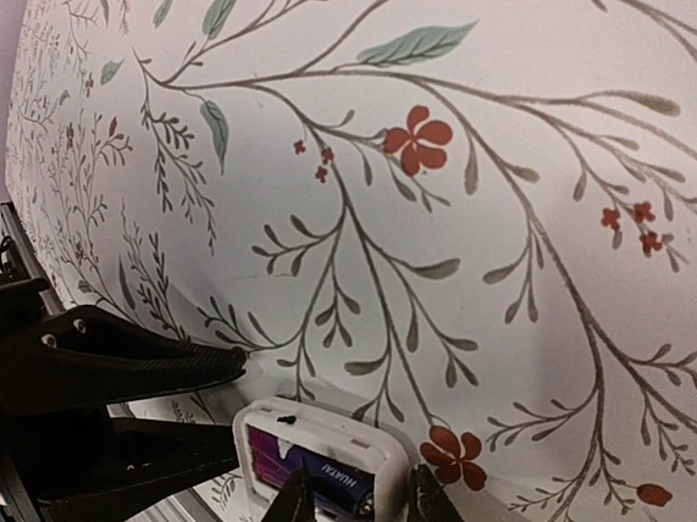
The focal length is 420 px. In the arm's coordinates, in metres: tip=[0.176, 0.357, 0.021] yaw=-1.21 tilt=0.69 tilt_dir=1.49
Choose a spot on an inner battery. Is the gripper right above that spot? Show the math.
Inner battery: at (342, 486)
Spot straight below the gripper: (359, 482)
Offset right in the image ≈ -0.004 m
Offset up in the image ≈ -0.003 m
Image right, in the arm's axes = (cos(yaw), sin(yaw)) = (cos(-1.21), sin(-1.21)) = (0.353, -0.936)
Image up, in the arm's axes = (-sin(yaw), cos(yaw)) = (0.936, 0.353)
Move = offset right × image right + offset up × image up = -0.004 × (0.353, -0.936) + (-0.003) × (0.936, 0.353) = (-0.004, 0.003) m
Goal = tip + move = (0.176, 0.357) + (-0.004, 0.003) = (0.172, 0.360) m
Length of the move = √((-0.004)² + 0.003²) = 0.005 m
Lined up (within 0.02 m)? 0.005 < 0.02, so yes
